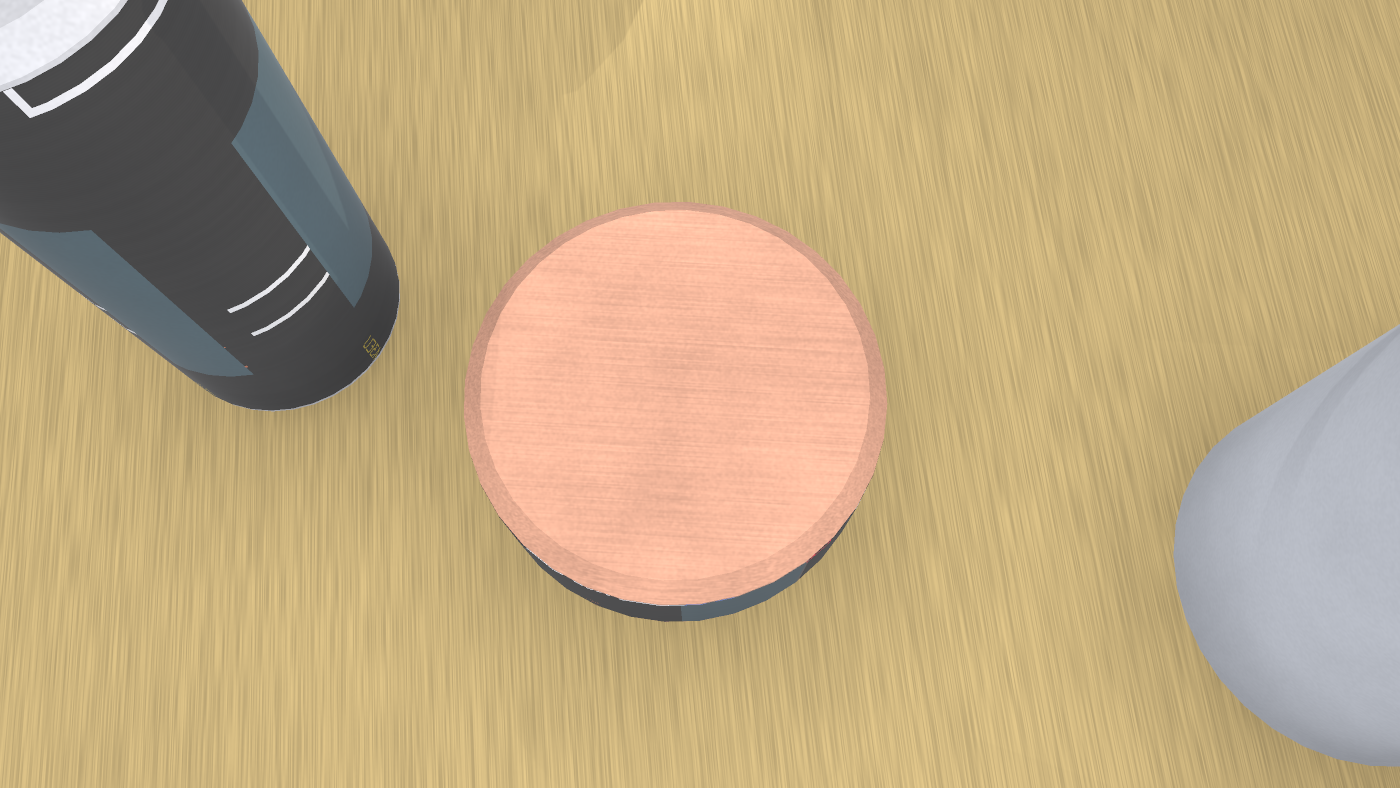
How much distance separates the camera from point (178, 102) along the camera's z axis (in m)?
0.162

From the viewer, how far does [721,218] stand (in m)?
0.239

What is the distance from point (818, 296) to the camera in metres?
0.234

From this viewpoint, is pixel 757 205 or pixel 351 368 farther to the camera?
pixel 757 205

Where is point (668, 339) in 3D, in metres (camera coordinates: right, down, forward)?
(-0.006, -0.011, 0.231)

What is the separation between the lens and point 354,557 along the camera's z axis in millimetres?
253

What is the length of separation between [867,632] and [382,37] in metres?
0.189

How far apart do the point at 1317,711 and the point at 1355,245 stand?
11.8cm

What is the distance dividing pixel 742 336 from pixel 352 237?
80mm

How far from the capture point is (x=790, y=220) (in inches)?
10.94

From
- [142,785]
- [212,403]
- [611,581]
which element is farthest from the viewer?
[212,403]

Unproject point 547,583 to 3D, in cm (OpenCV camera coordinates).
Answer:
(-3.3, 4.1, 25.1)

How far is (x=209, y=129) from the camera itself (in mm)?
170

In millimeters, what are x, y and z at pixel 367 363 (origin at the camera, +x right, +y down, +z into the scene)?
(-75, -7, 259)

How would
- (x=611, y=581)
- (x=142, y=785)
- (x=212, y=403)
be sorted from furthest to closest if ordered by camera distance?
1. (x=212, y=403)
2. (x=142, y=785)
3. (x=611, y=581)

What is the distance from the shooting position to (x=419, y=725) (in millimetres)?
242

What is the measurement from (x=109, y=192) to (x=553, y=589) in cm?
12.3

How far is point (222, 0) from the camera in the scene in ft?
0.550

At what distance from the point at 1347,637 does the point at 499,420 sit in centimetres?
15.6

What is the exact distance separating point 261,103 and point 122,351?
112 mm

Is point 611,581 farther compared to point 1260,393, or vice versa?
point 1260,393

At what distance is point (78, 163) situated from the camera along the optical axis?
0.516ft
